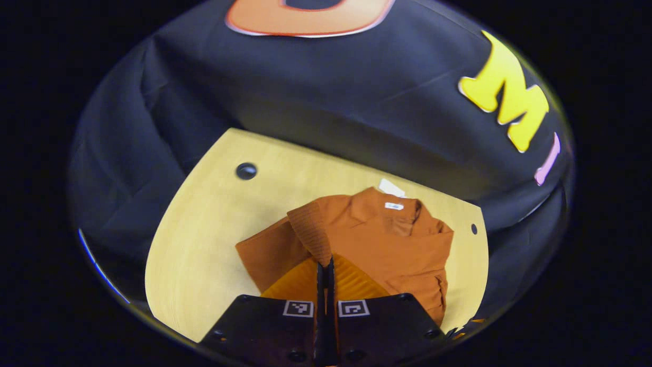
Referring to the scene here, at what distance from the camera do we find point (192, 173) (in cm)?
34.4

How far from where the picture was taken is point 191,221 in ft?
0.893

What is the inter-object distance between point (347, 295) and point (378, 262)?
27.0 cm

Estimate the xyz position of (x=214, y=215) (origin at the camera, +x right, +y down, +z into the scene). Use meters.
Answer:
(-0.240, 0.076, 0.302)

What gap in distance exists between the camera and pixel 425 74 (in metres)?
0.185

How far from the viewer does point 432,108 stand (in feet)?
0.775

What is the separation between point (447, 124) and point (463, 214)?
1.458 ft

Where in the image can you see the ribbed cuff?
(313, 232)

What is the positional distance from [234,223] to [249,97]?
30.0cm

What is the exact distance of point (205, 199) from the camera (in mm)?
317

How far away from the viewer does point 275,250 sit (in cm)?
27.8

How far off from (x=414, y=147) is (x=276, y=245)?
37.2cm

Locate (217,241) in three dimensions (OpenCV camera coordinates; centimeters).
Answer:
(-21.6, 12.9, 26.6)

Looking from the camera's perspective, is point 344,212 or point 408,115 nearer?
point 408,115

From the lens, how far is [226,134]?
44.2 cm

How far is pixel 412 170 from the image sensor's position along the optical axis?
42.8 centimetres

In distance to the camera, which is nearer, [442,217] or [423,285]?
[423,285]
